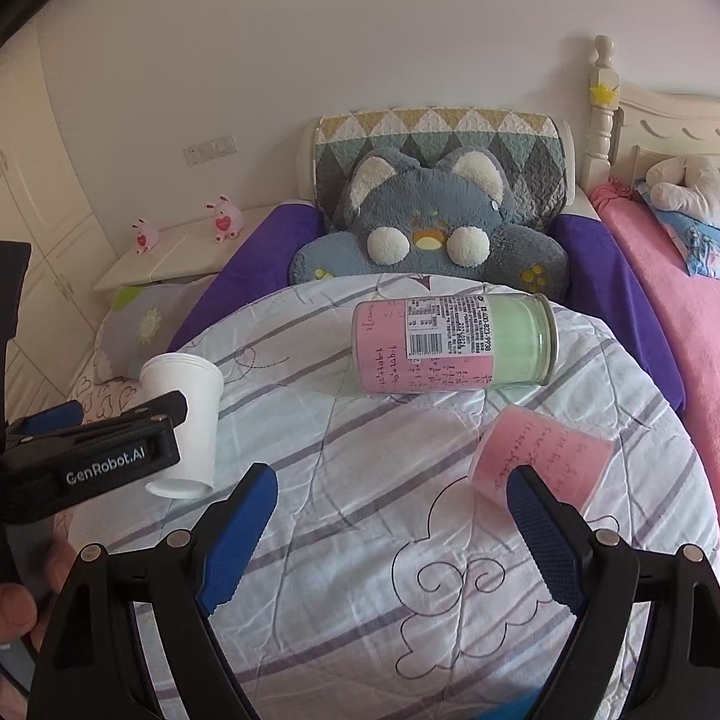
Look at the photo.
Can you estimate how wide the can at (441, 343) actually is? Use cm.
About 6.2 centimeters across.
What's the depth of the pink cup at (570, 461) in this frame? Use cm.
It's roughly 15.2 centimeters from the lens.
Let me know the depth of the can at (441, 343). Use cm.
Estimated at 20.9 centimeters.
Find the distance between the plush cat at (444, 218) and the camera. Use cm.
The plush cat at (444, 218) sits about 69.1 centimeters away.
